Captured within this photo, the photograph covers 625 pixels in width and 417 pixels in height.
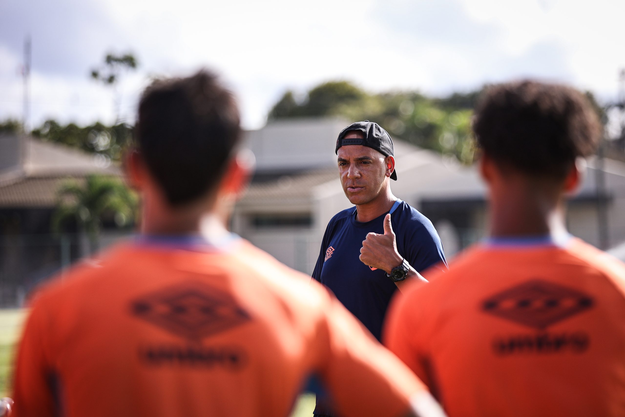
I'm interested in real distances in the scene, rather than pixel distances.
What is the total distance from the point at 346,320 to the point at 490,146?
0.68 m

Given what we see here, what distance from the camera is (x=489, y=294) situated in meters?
1.79

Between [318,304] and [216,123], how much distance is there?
22.2 inches

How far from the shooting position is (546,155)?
1830 mm

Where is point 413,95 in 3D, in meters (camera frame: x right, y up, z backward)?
(10.22, 11.44, -63.78)

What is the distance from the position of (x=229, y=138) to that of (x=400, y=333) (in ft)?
2.54

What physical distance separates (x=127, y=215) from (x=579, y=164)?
2925 cm

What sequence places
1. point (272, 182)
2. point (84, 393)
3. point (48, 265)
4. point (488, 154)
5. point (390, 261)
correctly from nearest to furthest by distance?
point (84, 393), point (488, 154), point (390, 261), point (48, 265), point (272, 182)

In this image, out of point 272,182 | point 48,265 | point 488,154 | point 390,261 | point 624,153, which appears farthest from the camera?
point 624,153

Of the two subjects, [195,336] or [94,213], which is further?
[94,213]

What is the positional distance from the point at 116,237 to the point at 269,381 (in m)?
31.5

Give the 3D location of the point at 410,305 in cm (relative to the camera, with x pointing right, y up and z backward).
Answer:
(29, -29, -189)

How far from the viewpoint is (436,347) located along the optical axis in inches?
72.1

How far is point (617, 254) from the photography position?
56.2 feet

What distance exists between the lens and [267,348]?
63.5 inches

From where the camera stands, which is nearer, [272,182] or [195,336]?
[195,336]

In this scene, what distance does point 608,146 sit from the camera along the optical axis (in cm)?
5025

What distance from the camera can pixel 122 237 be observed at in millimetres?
31344

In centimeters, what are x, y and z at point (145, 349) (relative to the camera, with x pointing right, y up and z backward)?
(-42, -35, -157)

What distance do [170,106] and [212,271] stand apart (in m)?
0.46

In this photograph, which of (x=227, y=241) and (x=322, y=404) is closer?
(x=227, y=241)

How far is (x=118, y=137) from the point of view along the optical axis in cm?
4728

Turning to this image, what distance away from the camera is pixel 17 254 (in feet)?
94.1
